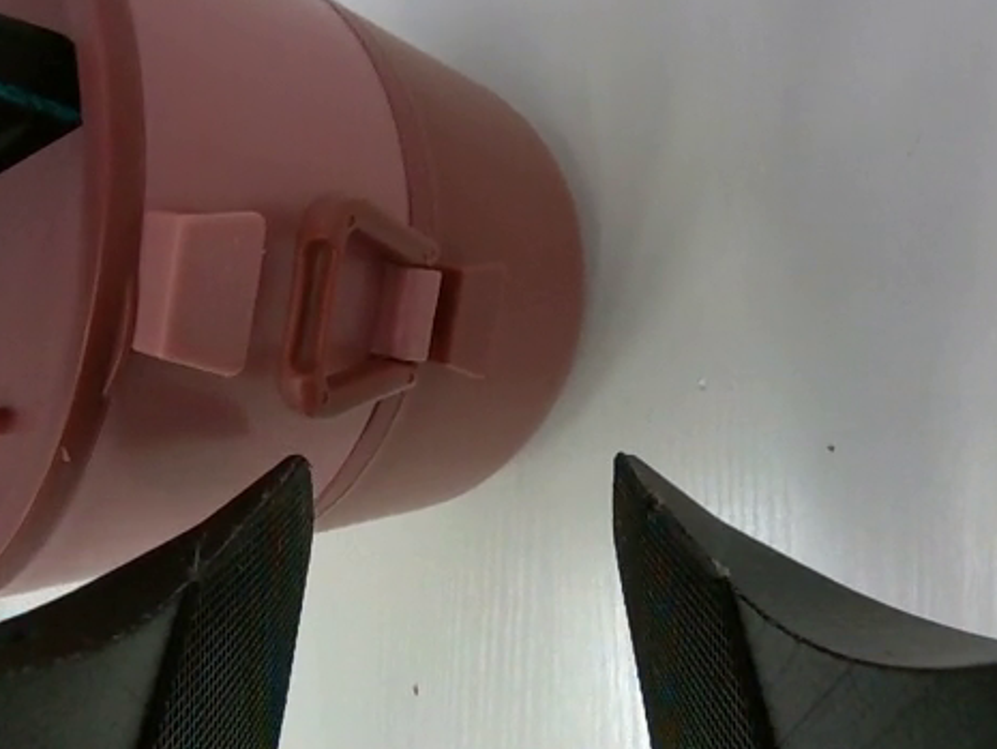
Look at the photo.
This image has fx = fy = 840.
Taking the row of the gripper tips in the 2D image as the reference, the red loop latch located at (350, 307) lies above it.
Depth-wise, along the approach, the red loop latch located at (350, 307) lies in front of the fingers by 1 inch.
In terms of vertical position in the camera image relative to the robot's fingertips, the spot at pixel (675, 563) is further down.
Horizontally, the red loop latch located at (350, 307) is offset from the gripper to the left.
